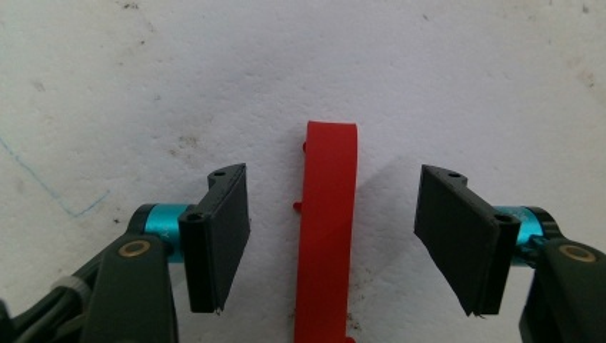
**depth check: the spot at pixel (529,173) vs the red clip at pixel (328,229), which is farther**
the spot at pixel (529,173)

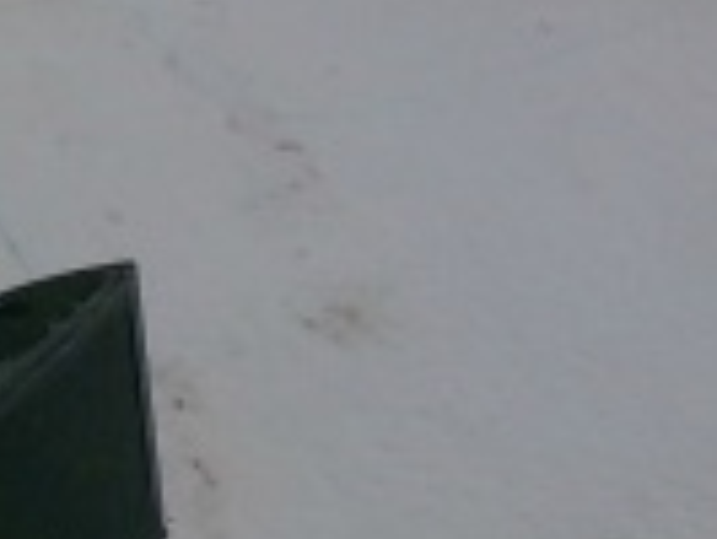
**depth check: the spot at pixel (649,331) vs the spot at pixel (363,78), which is farther**
the spot at pixel (363,78)

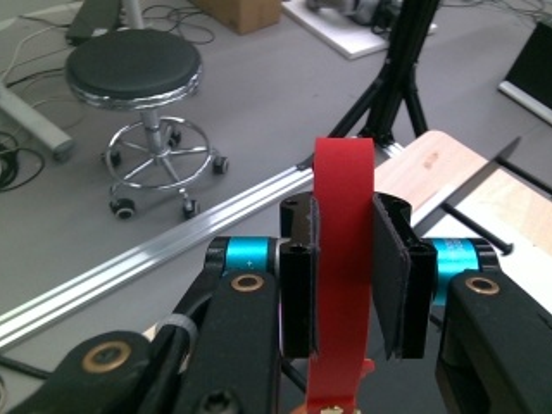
**depth check: the spot at pixel (466,390) vs the red strap at pixel (340,259), which is farther**
the red strap at pixel (340,259)

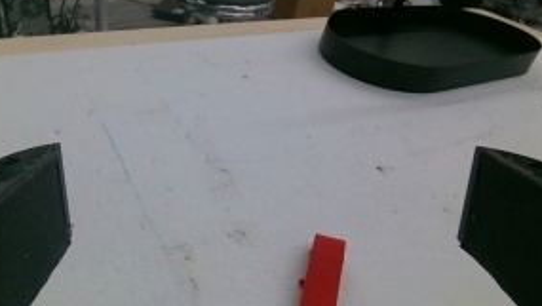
**depth check: the spot at pixel (240,65) vs the spot at pixel (295,158), which is farther**
the spot at pixel (240,65)

